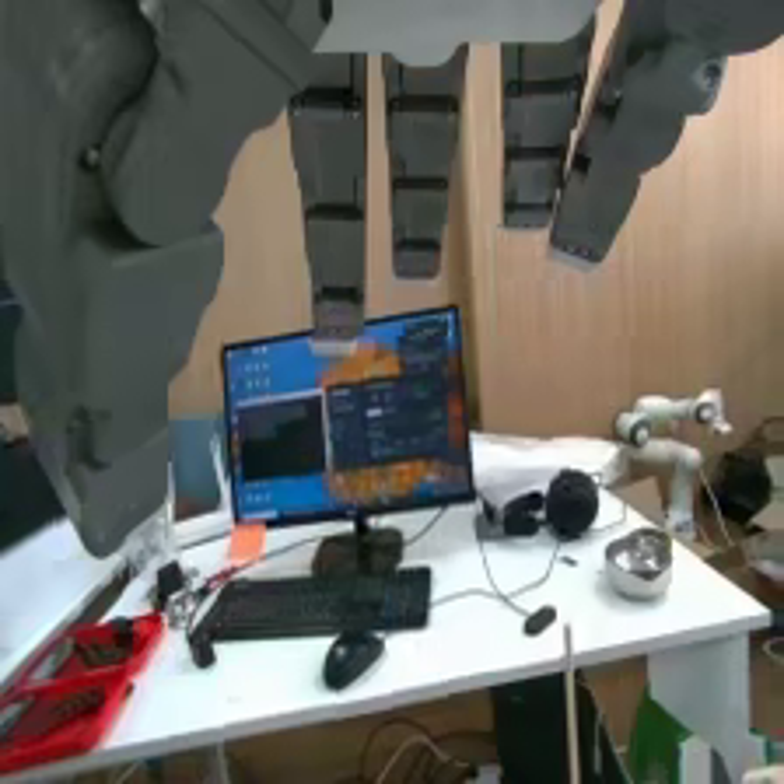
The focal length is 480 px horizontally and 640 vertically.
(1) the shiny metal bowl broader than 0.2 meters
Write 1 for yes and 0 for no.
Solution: 0
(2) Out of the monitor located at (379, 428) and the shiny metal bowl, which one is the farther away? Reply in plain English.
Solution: The monitor, I'd say.
